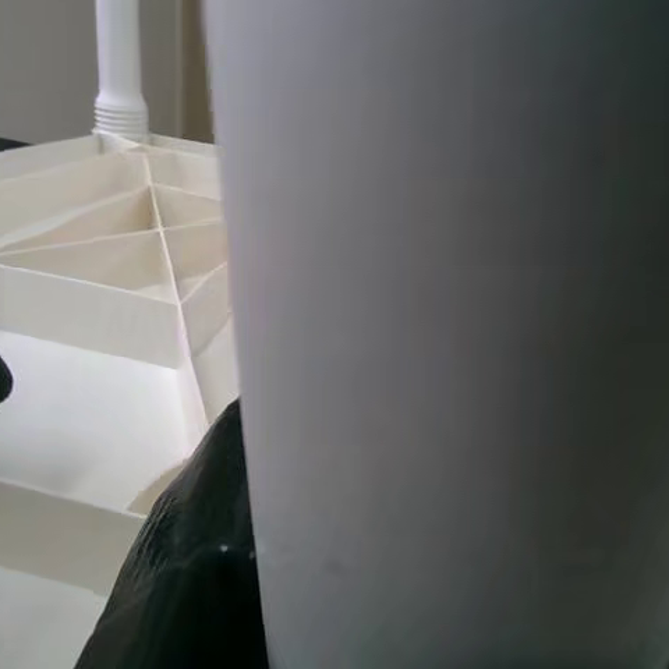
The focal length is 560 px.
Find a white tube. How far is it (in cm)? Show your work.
Position in the image: (120, 108)
Edges: (99, 71), (141, 71)
Size in the image = 141 − 99 = 42 px
Physical size ≈ 3.8 cm
Distance = focal length × physical size / size in the image = 560 × 3.8 / 42 = 50.7 cm
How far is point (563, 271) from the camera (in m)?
0.05
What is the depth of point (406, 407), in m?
0.06
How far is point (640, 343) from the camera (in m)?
0.05
